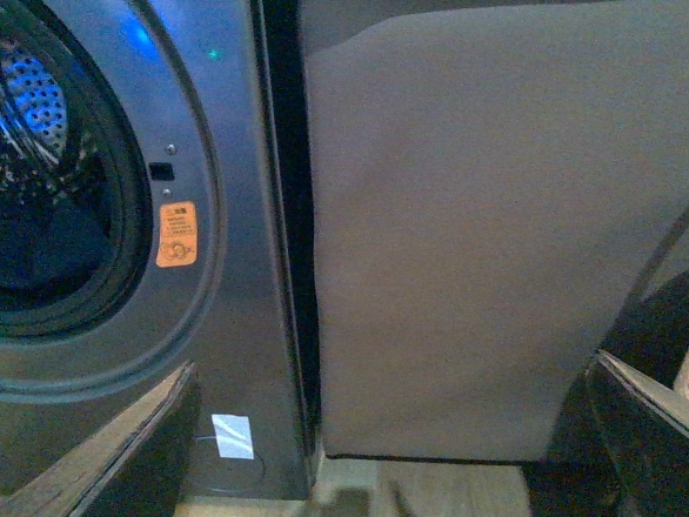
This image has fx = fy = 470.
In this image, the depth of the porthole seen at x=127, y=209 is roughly 37 centimetres.
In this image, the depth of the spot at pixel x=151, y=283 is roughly 40 centimetres.
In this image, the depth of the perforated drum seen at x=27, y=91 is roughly 74 centimetres.
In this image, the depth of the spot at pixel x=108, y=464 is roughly 7 centimetres.
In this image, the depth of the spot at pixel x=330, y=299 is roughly 42 centimetres.
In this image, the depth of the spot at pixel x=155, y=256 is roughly 38 centimetres.
